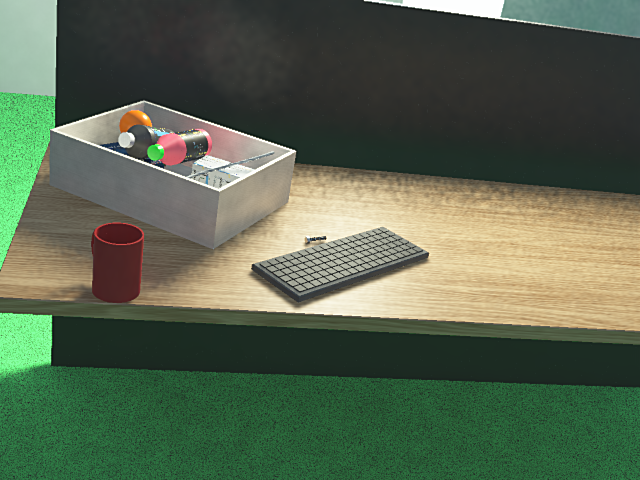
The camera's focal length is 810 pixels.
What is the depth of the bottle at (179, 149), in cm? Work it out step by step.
Actual size ≈ 6.1 cm
Opposite edges: (176, 132), (182, 162)
Size in pixels = √((182 − 176)² + (162 − 132)²) = 31 px
Distance from the camera = focal length × actual size / size in pixels = 810 × 6.1 / 31 = 159.4 cm
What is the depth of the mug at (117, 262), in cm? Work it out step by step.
Actual size ≈ 13.0 cm
Opposite edges: (117, 223), (117, 302)
Size in pixels = 302 − 223 = 79 px
Distance from the camera = focal length × actual size / size in pixels = 810 × 13.0 / 79 = 133.3 cm
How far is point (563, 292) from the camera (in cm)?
160.5
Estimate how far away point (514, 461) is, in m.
2.32
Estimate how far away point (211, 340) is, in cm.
241.2
